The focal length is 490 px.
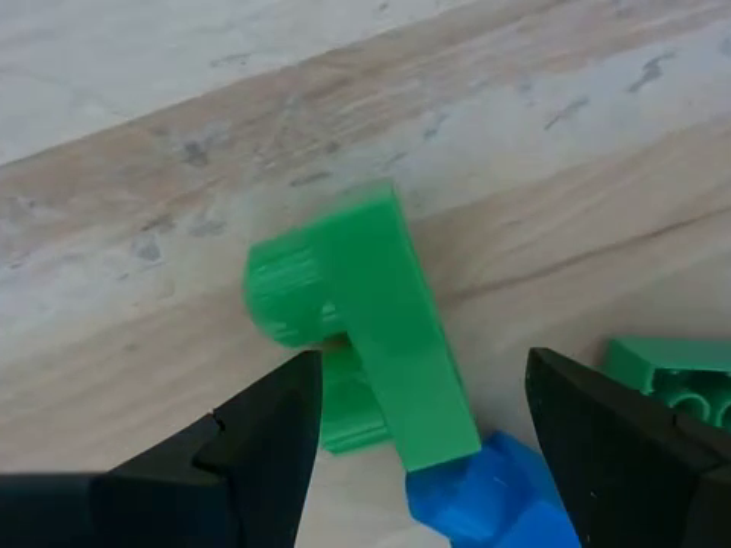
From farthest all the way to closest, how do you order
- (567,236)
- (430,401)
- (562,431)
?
(567,236), (430,401), (562,431)

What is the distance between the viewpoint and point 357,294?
10.7 cm

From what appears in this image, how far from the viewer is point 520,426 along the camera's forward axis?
5.95 inches

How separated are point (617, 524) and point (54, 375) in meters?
0.142

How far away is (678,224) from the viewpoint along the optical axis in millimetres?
138

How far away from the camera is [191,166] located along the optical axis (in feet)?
0.416

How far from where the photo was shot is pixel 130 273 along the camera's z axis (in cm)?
13.2

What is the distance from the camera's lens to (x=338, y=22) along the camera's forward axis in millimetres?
121

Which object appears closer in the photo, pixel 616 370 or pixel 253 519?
pixel 253 519

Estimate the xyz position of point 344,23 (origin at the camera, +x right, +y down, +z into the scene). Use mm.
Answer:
(-5, -61, 121)

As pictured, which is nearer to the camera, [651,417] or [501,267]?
[651,417]

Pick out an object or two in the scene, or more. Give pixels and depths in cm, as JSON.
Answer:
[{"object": "blue brick", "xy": [494, 495], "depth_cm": 12.5}, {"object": "green brick", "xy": [369, 343], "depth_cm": 11.0}]

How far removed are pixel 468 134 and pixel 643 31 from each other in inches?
2.04

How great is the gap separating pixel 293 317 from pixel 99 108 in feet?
0.232

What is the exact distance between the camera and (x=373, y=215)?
0.101 m

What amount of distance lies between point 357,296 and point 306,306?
0.041ft

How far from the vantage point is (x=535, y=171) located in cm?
13.2

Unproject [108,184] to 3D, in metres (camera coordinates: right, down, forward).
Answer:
(-0.065, -0.023, 0.127)
